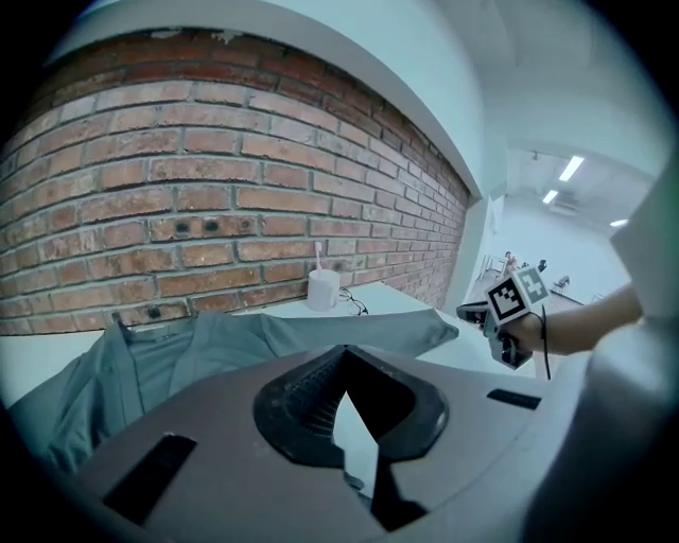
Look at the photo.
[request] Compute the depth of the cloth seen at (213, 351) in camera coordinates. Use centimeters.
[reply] 22.6 centimeters
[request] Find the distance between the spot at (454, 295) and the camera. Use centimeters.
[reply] 152.3 centimeters
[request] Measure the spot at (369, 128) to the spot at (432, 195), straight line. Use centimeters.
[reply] 54.0 centimeters
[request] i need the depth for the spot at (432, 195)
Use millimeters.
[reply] 771 millimeters
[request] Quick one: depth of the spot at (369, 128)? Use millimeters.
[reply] 416 millimeters
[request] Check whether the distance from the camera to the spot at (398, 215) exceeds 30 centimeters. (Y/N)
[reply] Y
